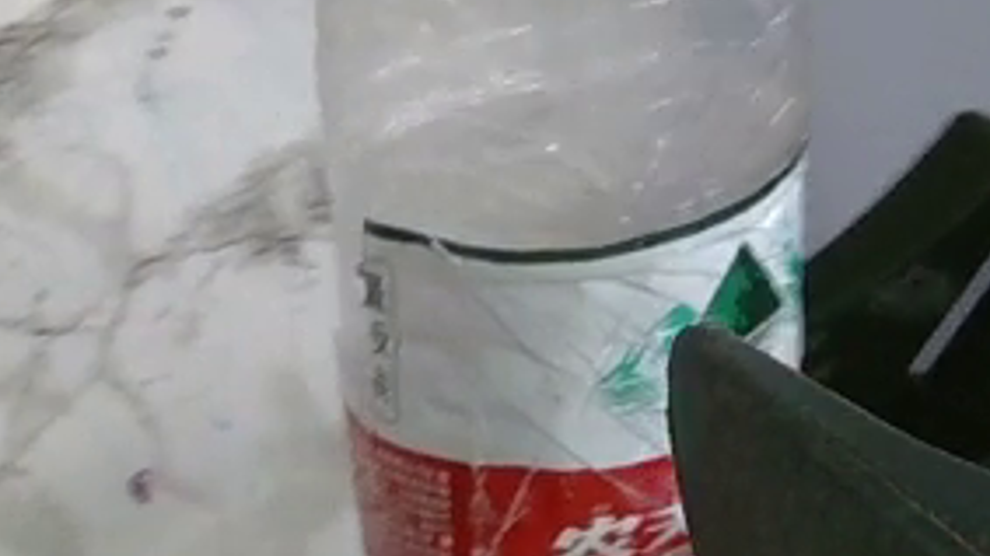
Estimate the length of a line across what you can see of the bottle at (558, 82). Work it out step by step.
Physical span ≈ 6.1 cm
Edges: (320, 82), (802, 82)
Span in the image = 802 - 320 = 482 px
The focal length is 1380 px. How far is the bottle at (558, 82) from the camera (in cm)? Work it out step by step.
Distance = focal length · physical span / span in the image = 1380 · 6.1 / 482 = 17.5 cm
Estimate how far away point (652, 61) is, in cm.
15.8
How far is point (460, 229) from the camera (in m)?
0.170
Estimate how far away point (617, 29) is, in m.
0.157
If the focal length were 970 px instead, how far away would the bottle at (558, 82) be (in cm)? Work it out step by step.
Distance = focal length · physical span / span in the image = 970 · 6.1 / 482 = 12.3 cm
